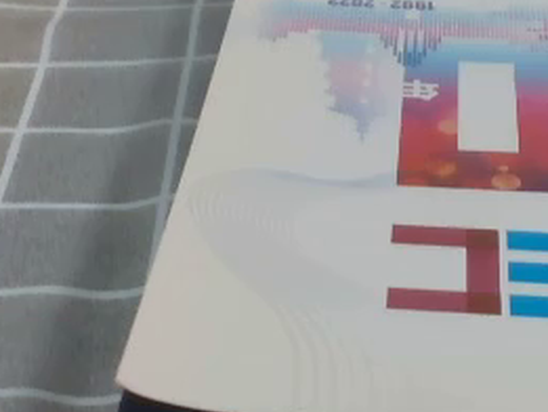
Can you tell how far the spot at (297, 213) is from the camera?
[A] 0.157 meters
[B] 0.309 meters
B
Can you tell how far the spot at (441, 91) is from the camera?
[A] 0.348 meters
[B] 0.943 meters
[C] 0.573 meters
A
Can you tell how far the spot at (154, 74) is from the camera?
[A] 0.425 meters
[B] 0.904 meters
A
